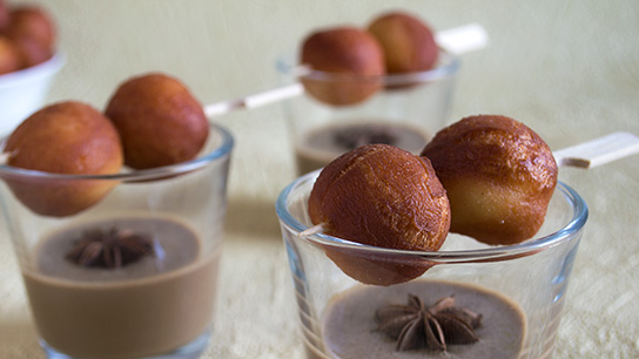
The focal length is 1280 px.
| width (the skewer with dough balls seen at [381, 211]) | 3.6 cm |
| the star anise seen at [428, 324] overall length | 2.7 cm |
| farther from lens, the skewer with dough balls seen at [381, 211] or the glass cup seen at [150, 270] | the glass cup |
